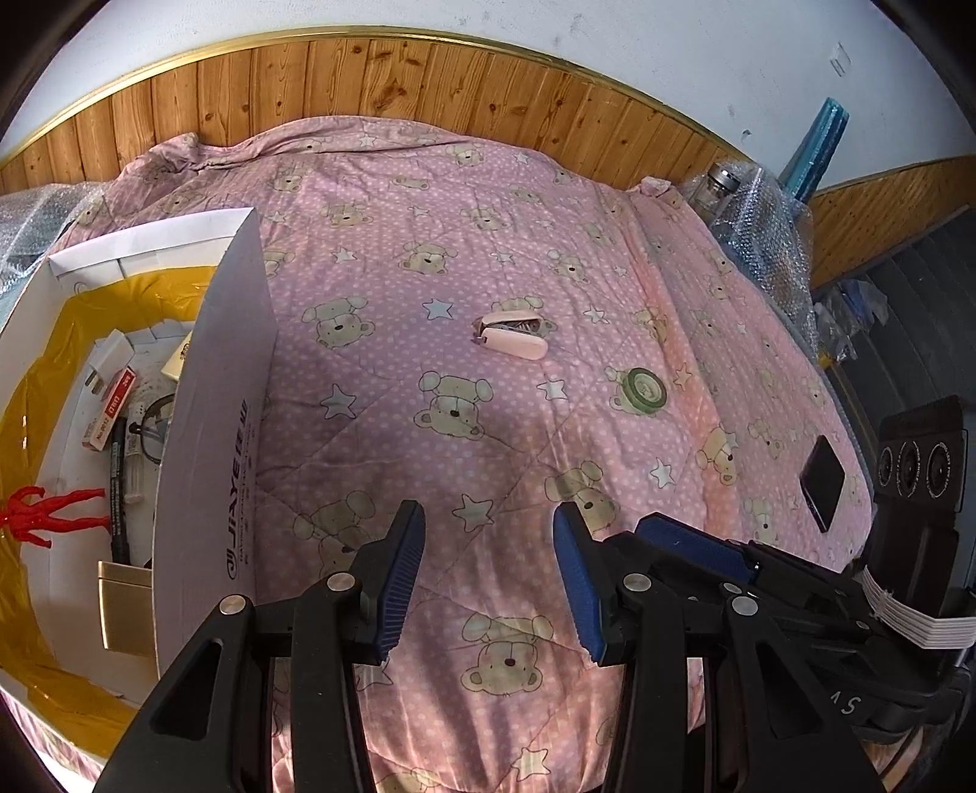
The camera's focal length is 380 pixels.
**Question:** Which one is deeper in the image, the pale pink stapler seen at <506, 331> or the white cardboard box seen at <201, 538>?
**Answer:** The pale pink stapler.

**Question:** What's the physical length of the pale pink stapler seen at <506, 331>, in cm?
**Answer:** Around 6 cm.

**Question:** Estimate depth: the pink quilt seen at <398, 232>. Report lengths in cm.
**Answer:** Around 39 cm.

